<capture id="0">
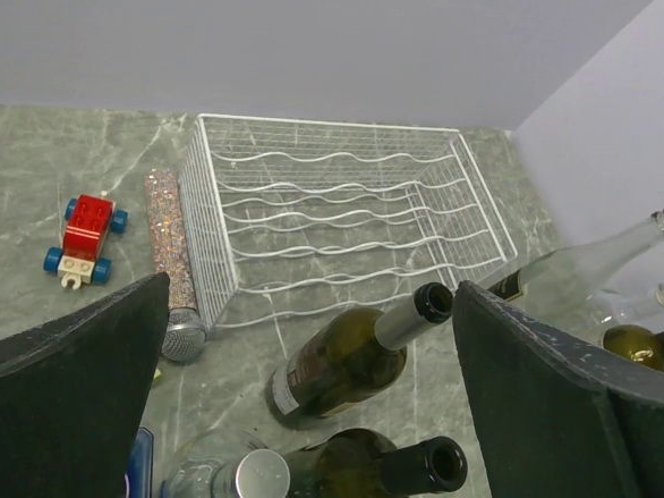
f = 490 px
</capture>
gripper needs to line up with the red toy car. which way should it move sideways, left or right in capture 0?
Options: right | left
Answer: left
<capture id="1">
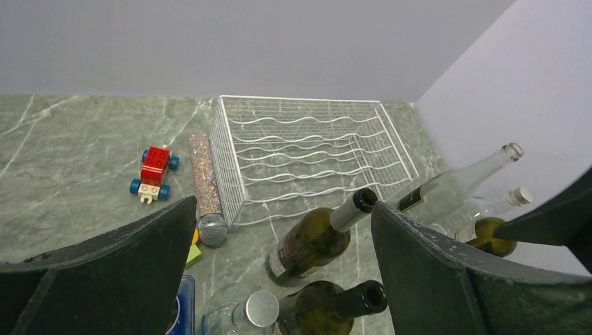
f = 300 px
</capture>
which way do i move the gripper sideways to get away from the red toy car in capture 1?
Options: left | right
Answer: right
